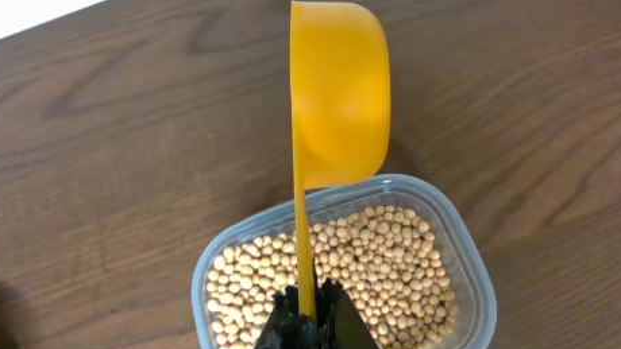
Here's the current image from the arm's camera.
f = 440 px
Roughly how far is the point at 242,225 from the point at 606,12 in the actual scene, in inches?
14.3 inches
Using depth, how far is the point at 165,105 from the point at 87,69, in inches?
3.7 inches
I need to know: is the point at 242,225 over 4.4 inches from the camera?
yep
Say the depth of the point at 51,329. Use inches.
12.6 inches
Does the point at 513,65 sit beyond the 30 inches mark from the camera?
nope
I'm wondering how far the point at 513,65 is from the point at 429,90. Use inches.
2.9 inches
